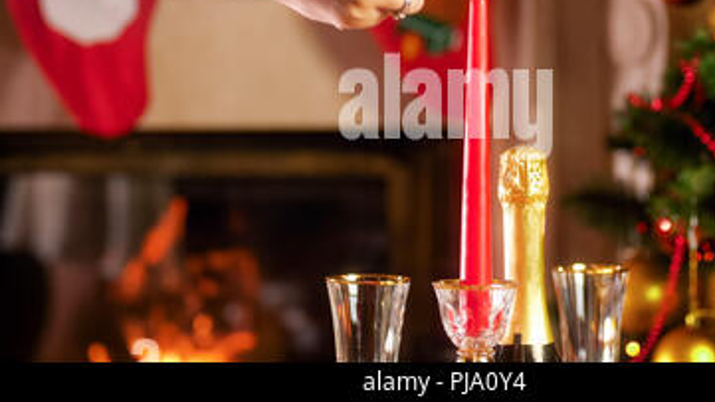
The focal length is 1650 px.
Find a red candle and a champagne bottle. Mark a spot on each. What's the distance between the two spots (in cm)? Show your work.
Red candle: at (478, 153), depth ≈ 107.8 cm
Champagne bottle: at (525, 254), depth ≈ 114.9 cm
Offset across the image ≈ 7.9 cm
Depth offset = 114.9 − 107.8 = 7.1 cm
Total distance = √(offset across the image² + depth offset²) = √(7.9² + 7.1²) = 10.6 cm
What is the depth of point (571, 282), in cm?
115.9
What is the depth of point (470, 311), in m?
1.103
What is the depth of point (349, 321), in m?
1.143
